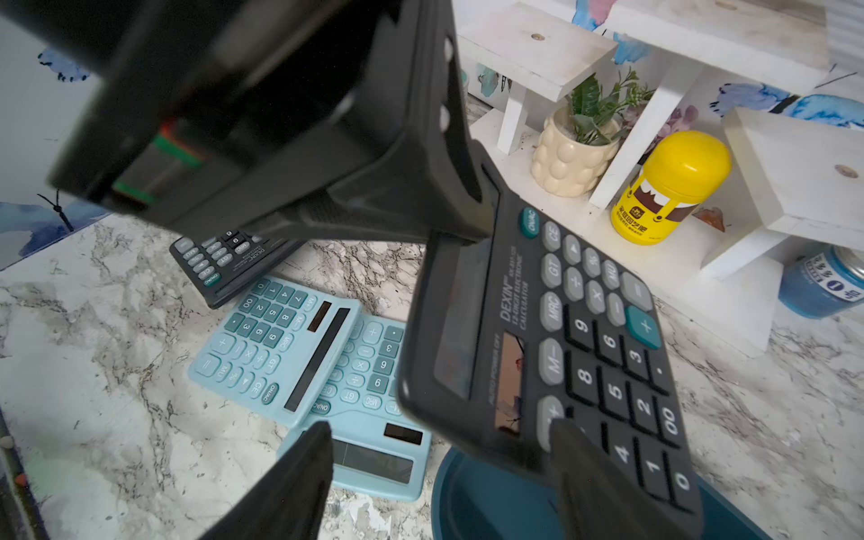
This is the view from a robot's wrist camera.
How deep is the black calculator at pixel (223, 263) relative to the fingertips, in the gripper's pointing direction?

approximately 23.8 centimeters

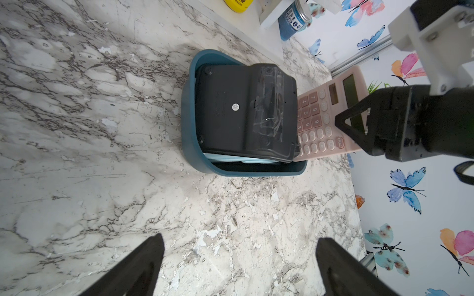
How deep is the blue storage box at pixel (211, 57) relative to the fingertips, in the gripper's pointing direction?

approximately 19.4 centimeters

